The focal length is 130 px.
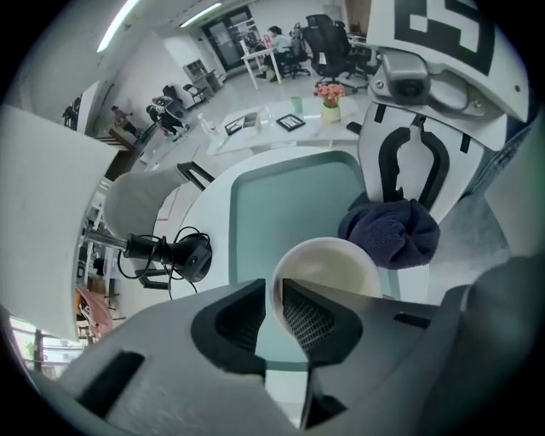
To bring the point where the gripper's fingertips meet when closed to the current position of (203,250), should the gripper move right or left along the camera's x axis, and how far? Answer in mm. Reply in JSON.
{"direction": "left", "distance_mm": 122}

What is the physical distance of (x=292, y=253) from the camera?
0.353ft

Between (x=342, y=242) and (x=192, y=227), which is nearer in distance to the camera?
(x=342, y=242)

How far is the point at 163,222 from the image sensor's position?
132.8 cm

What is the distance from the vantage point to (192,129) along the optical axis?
7.362 feet

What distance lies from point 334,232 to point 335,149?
6.25 inches

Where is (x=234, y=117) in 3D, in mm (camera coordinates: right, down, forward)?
(-300, -813, 859)

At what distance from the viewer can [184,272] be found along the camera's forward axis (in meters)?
0.176

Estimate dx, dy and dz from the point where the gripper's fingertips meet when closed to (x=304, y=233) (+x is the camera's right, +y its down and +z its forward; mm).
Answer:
(41, -29, 82)

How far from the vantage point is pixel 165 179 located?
0.471m

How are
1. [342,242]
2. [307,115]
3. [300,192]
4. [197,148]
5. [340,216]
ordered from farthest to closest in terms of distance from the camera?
[197,148]
[307,115]
[300,192]
[340,216]
[342,242]

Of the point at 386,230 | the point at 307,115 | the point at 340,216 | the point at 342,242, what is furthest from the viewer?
the point at 307,115

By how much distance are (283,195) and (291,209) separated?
0.033 meters

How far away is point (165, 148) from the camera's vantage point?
2.293 metres

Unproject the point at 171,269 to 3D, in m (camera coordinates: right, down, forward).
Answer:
(-0.160, 0.082, 0.167)

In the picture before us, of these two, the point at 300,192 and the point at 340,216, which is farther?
the point at 300,192

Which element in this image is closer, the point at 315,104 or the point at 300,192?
the point at 300,192

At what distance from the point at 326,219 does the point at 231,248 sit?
0.161 m

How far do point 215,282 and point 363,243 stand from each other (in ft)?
0.739

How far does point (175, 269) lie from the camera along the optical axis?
0.609ft

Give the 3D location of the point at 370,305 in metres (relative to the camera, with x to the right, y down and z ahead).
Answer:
(0.053, 0.047, 0.051)

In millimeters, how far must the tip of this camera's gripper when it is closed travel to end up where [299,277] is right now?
21

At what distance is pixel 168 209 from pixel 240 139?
138.0 centimetres

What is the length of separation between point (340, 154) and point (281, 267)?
0.226 metres

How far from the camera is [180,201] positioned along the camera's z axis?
1371 mm

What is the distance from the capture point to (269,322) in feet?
0.523

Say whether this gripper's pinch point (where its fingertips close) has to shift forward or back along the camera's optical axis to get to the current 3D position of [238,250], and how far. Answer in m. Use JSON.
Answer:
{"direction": "forward", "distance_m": 0.102}
